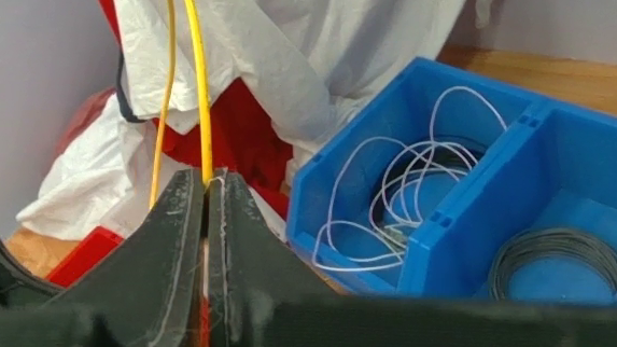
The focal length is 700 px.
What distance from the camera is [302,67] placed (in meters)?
0.681

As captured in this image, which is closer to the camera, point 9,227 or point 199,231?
point 199,231

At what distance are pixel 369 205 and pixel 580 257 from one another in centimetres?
21.3

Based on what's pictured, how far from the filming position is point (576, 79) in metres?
0.856

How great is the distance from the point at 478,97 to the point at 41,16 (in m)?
0.610

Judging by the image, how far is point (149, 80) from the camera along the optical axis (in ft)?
1.982

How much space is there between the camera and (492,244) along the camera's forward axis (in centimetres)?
68.6

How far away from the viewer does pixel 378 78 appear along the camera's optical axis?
823 mm

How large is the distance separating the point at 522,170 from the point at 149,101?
1.158 feet

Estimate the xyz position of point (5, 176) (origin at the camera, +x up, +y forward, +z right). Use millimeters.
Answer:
(-6, 962, -441)

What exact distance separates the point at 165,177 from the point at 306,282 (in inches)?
29.96

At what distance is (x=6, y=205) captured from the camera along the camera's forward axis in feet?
3.195

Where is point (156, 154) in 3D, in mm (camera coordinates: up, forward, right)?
(21, 761, -171)

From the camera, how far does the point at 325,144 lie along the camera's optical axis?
0.798 m

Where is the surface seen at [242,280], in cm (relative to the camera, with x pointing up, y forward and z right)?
(-1.3, 8.8, -0.9)

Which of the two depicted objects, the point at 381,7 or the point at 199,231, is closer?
the point at 199,231

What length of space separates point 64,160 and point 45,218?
0.088m

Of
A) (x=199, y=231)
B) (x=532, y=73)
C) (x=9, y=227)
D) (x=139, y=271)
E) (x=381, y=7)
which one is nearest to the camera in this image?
(x=139, y=271)

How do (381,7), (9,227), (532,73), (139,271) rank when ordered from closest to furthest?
(139,271) < (381,7) < (532,73) < (9,227)

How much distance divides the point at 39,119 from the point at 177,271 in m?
0.974

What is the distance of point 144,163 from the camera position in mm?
798

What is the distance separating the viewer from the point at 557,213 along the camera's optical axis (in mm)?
731

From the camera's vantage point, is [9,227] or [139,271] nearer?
[139,271]
